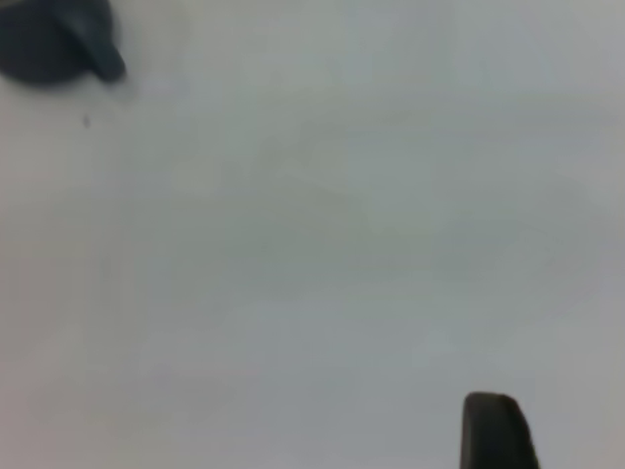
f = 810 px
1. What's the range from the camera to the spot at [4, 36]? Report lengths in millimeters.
It's roughly 541mm from the lens.
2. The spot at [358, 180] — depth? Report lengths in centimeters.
Approximately 53.6cm.
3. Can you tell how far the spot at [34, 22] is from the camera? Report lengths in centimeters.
53.1cm from the camera.
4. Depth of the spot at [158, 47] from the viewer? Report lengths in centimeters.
I'd say 59.4cm.
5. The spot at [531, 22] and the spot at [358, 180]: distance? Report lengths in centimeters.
~17.5cm
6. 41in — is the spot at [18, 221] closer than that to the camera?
Yep
